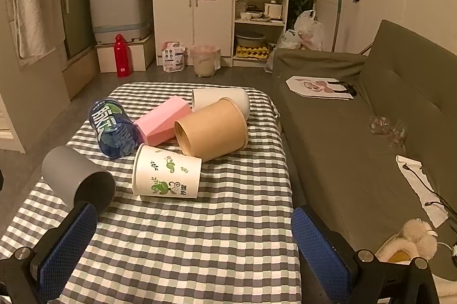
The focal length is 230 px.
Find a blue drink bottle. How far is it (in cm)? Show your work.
Pixel: (112, 129)
Edges: (95, 135), (131, 120)
Apparent size = √((131 − 95)² + (135 − 120)²) = 39 px
True size ≈ 6.0 cm
Depth = focal length × true size ÷ apparent size = 230 × 6.0 ÷ 39 = 35.4 cm
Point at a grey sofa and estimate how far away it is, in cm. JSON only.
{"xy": [385, 140], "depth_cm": 71.1}
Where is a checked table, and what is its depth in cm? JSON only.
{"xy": [195, 261], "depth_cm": 23.5}
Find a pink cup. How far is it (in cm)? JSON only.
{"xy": [163, 121], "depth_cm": 38.0}
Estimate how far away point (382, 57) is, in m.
0.826
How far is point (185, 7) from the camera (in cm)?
179.7
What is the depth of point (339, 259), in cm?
6.3
